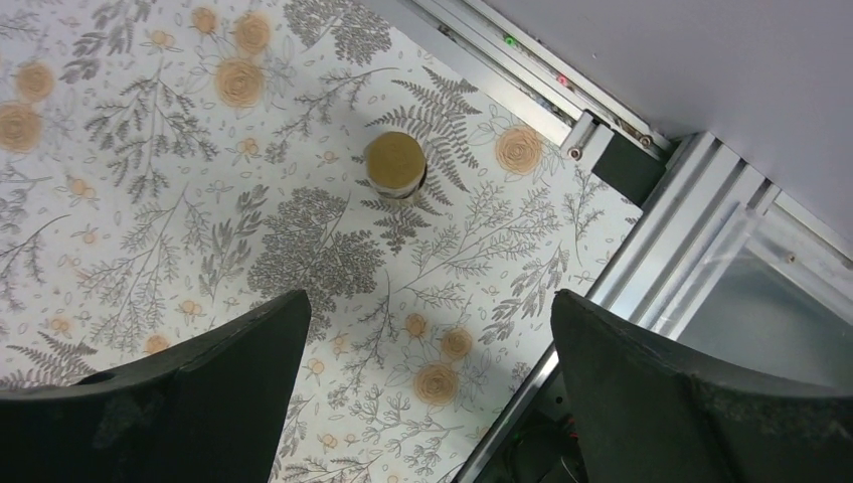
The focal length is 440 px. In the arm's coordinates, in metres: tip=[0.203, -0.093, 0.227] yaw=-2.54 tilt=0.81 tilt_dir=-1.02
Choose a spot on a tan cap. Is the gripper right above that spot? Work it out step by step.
Tan cap: at (395, 153)
Where the gripper would land: (417, 251)
Offset right in the picture ≈ -0.013 m
Offset up in the picture ≈ 0.060 m
Picture right, in the arm's axes = (cos(yaw), sin(yaw)) = (cos(-2.54), sin(-2.54)) = (-0.824, -0.566)
Picture up, in the arm's axes = (-sin(yaw), cos(yaw)) = (0.566, -0.824)
Move = offset right × picture right + offset up × picture up = -0.013 × (-0.824, -0.566) + 0.060 × (0.566, -0.824) = (0.045, -0.042) m
New position = tip + move = (0.203, -0.093) + (0.045, -0.042) = (0.248, -0.135) m
Length of the move = √(0.045² + (-0.042)²) = 0.062 m
Lined up (within 0.02 m)? 0.062 ≥ 0.02, so no
